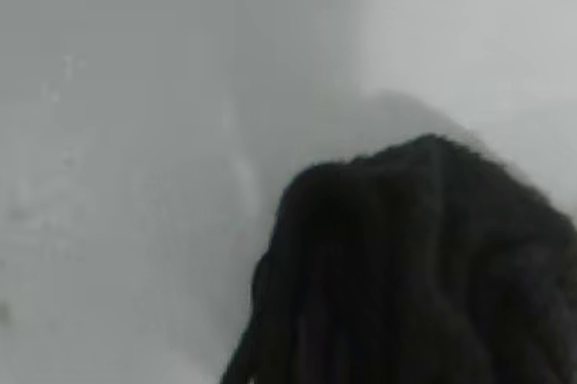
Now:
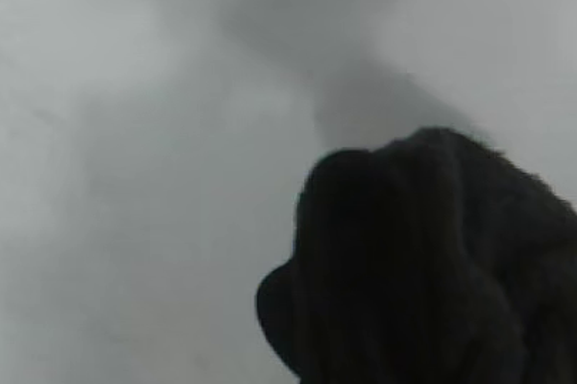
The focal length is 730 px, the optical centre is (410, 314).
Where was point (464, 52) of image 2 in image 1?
out of view
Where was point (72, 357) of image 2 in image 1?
out of view
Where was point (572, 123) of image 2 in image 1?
out of view
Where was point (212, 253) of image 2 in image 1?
out of view
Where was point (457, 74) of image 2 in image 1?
out of view
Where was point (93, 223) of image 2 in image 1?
out of view
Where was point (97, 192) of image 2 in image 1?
out of view
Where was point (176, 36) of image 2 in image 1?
out of view
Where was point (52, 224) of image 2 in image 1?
out of view
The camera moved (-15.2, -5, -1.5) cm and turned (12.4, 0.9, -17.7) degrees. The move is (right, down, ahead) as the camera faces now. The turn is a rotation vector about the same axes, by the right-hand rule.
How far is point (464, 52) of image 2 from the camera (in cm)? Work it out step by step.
Match in image 1: out of view, so can't triangulate
Depth ≈ 17.5 cm
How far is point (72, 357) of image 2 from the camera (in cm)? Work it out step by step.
Match in image 1: out of view, so can't triangulate
Depth ≈ 19.6 cm
